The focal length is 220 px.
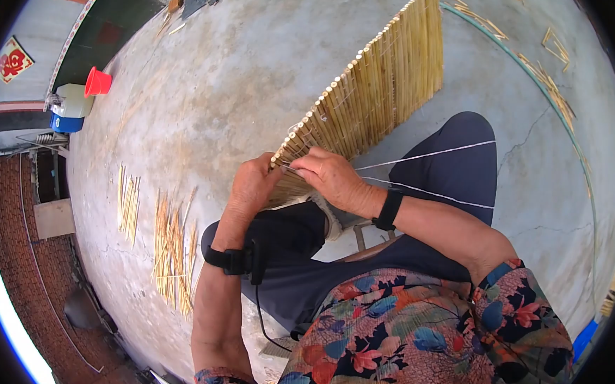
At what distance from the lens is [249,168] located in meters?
0.312

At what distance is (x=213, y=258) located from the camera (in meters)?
0.271

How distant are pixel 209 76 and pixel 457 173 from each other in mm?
1003

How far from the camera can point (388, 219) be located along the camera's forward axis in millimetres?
281

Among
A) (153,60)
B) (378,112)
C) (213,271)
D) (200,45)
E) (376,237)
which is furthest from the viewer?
(153,60)

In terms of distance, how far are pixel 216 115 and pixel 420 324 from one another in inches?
37.56

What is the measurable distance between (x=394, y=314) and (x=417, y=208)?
14.4 cm

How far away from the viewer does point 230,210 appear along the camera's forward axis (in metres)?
0.299

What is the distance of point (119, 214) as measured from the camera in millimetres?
1298

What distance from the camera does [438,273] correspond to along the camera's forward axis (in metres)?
0.297

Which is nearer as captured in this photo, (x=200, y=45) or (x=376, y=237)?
(x=376, y=237)

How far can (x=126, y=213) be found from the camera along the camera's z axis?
1.253 meters

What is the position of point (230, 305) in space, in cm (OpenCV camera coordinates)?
(-10.6, 15.7, 25.7)

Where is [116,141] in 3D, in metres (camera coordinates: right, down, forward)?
(-1.499, -0.382, 1.177)

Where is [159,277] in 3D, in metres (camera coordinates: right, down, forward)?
(-1.026, 0.608, 1.171)

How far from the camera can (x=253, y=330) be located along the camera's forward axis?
96.2cm

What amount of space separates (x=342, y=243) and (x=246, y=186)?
548 mm

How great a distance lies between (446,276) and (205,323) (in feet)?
1.221

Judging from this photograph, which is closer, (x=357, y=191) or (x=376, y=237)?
(x=357, y=191)

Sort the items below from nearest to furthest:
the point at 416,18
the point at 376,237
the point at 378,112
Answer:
1. the point at 416,18
2. the point at 378,112
3. the point at 376,237

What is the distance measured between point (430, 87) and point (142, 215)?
1690 mm

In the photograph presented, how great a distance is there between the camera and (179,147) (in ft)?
3.036

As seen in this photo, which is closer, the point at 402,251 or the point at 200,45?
the point at 402,251
